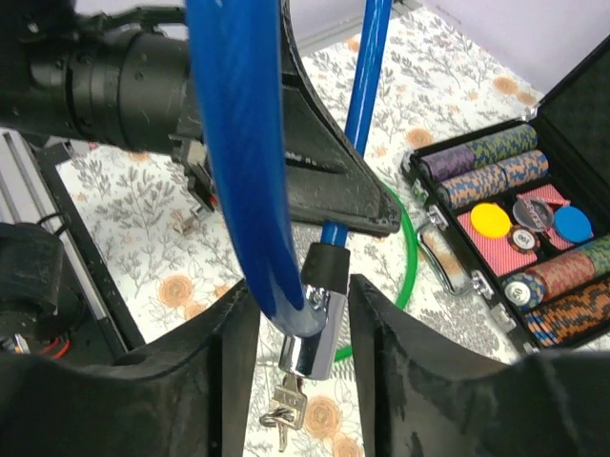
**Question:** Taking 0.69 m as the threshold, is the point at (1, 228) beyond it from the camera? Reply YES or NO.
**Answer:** NO

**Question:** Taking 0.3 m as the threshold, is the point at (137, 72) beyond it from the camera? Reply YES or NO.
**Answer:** NO

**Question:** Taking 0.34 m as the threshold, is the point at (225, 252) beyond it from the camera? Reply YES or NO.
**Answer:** YES

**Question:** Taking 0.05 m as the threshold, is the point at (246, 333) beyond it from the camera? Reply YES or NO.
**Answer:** YES

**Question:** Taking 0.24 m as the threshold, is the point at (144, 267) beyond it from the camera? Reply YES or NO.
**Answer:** YES

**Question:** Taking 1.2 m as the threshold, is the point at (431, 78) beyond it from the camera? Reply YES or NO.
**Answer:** NO

